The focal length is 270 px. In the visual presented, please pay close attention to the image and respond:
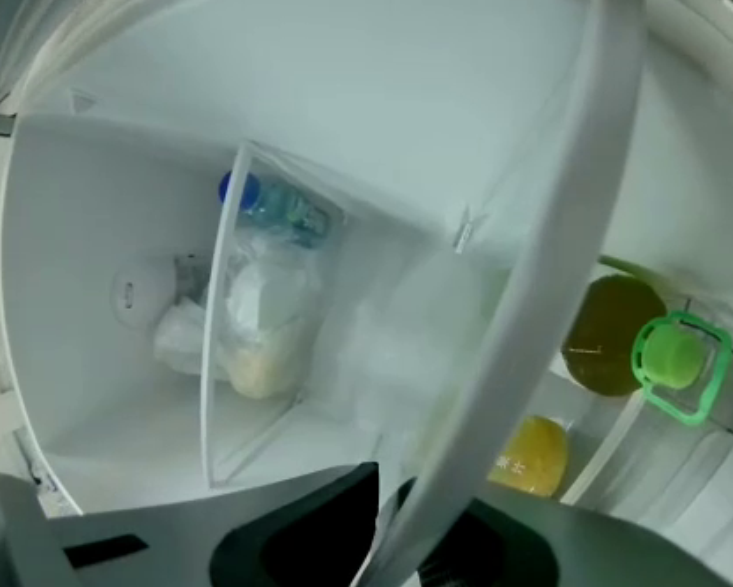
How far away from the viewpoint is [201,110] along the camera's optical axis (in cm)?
16.5

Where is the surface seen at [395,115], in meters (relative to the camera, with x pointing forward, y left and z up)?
(0.125, -0.013, 0.091)

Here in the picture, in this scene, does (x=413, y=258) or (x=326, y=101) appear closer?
(x=326, y=101)

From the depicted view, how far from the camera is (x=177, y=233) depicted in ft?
1.250

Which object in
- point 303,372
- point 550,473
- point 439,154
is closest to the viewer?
point 439,154

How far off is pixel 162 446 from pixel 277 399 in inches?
9.28

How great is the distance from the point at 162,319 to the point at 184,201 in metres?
0.183

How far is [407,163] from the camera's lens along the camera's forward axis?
0.583 ft

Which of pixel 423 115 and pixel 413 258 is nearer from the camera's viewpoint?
pixel 423 115

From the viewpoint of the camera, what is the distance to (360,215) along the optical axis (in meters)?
0.459

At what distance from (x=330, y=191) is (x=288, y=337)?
222mm

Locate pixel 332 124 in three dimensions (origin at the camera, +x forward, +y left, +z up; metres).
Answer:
(0.156, 0.023, 0.105)

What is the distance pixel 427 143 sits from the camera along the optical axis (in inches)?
5.57

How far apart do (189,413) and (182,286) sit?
0.218 m

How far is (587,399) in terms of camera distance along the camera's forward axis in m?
0.341

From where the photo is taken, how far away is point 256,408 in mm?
469

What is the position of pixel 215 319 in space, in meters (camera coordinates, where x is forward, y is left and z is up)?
(0.242, 0.145, -0.022)

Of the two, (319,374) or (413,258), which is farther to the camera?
(319,374)

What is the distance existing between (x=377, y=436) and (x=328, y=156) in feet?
1.610

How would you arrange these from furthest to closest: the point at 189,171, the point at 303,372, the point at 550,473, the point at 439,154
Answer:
the point at 303,372 > the point at 189,171 > the point at 550,473 > the point at 439,154

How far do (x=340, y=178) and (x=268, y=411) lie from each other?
1.398ft

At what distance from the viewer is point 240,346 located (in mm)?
365

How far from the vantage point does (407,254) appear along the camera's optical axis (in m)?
0.459
